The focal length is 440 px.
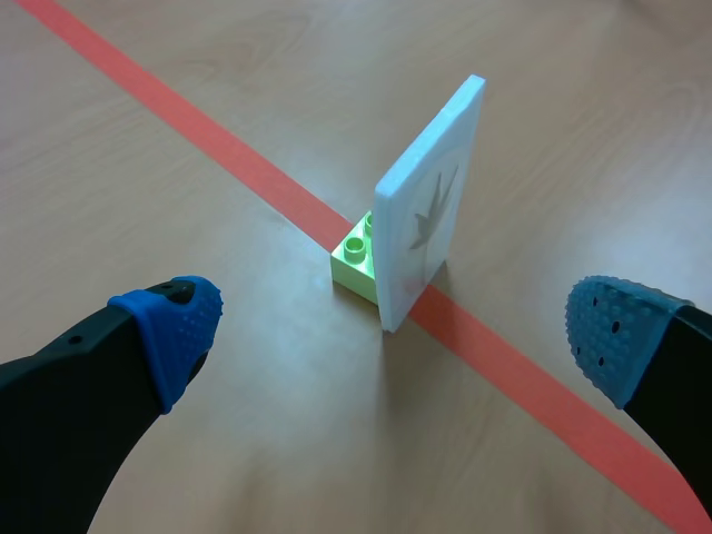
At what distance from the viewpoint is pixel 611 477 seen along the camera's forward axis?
0.512 feet

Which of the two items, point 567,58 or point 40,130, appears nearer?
point 40,130

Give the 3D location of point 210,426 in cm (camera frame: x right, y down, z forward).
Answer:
(-5.4, 5.5, 15.9)

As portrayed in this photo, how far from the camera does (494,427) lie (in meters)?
0.163

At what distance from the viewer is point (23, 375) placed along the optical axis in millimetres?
60

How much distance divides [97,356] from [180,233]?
0.445ft

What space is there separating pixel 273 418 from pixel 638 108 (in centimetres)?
26.3

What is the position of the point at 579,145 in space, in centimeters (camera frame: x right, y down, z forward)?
(11.9, -7.1, 23.6)

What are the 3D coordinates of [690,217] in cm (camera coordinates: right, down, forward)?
(16.5, -2.9, 21.6)

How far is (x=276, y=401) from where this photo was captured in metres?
0.165

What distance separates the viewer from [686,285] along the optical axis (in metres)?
0.197

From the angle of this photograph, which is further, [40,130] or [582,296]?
[40,130]

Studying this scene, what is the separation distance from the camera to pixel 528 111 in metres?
0.247

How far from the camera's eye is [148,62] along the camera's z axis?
0.843 ft

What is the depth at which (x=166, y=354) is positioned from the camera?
9.1 centimetres

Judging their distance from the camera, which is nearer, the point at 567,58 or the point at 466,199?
the point at 466,199

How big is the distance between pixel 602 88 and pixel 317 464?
265 mm

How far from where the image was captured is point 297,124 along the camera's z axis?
0.236 m

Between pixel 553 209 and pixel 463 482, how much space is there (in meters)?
0.135

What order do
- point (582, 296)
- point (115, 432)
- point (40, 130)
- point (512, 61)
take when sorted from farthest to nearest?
point (512, 61) → point (40, 130) → point (582, 296) → point (115, 432)

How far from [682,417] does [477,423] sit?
0.091 m

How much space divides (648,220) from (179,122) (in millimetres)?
246

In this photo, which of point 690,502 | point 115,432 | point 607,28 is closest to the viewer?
point 115,432
